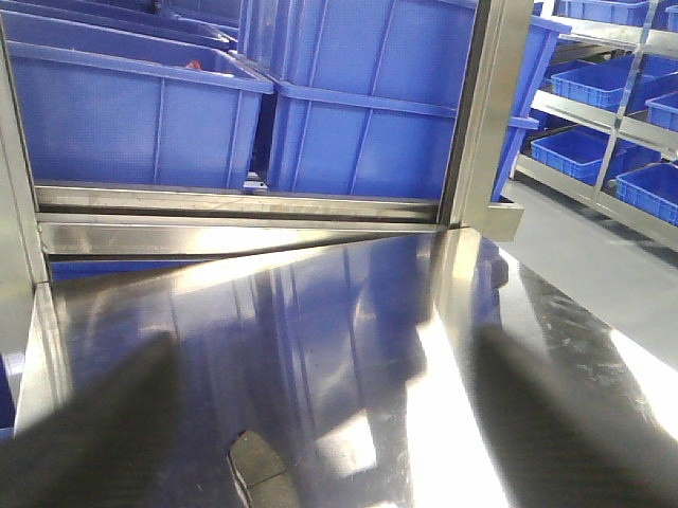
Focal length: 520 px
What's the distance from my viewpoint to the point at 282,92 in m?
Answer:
About 0.723m
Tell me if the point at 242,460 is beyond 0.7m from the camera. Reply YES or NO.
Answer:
NO
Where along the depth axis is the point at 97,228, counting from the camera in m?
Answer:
About 0.620m
